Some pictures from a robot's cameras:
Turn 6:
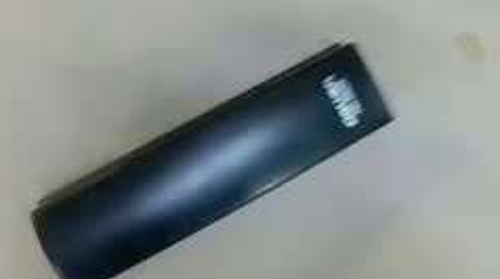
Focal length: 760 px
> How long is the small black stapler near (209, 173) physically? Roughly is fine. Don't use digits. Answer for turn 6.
One hundred nine millimetres
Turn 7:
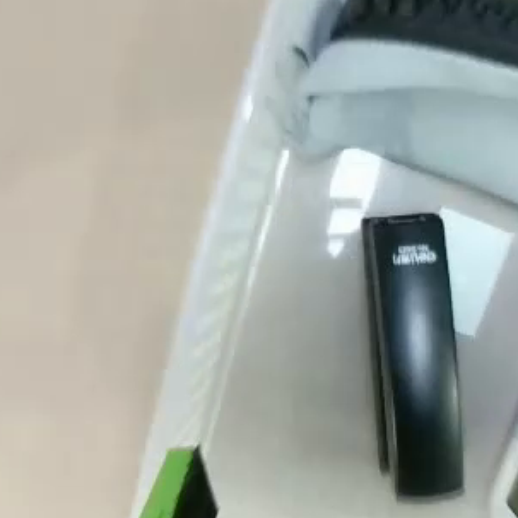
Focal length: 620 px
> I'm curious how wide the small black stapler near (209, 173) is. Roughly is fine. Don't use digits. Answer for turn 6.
Twenty-nine millimetres
